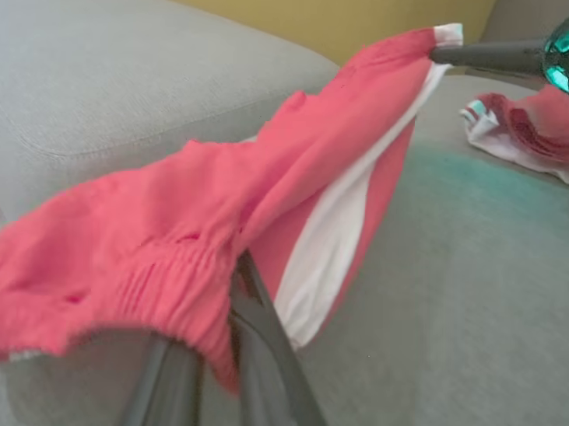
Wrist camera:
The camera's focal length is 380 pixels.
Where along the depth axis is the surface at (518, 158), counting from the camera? 357 millimeters
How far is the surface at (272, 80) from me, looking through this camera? 567 millimeters
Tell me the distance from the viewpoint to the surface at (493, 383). 185 millimeters
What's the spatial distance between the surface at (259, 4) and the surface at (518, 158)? 666 millimeters
